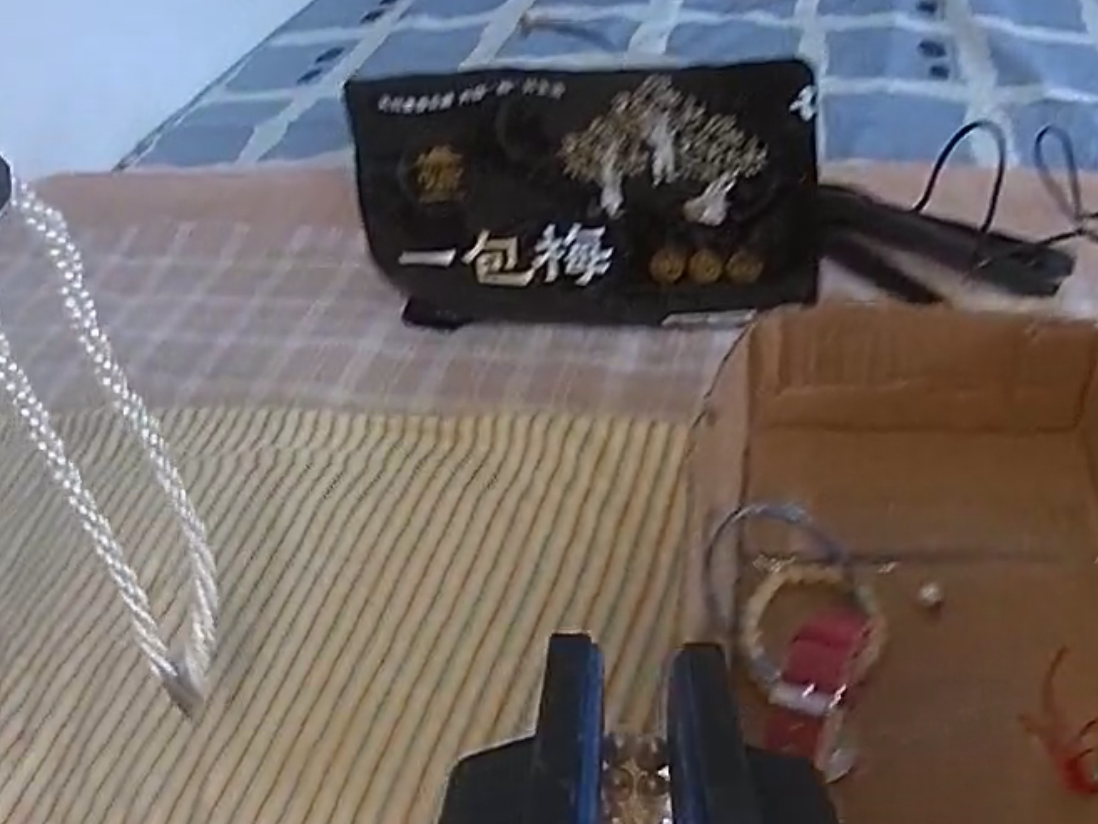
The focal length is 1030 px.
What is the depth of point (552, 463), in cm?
46.9
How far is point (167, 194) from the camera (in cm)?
72.1
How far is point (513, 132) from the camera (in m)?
0.491
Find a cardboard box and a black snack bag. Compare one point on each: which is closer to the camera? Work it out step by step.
Cardboard box: at (981, 458), depth ≈ 43.7 cm
Black snack bag: at (517, 194), depth ≈ 51.0 cm
Compare the depths: 43.7 < 51.0
Closer: cardboard box
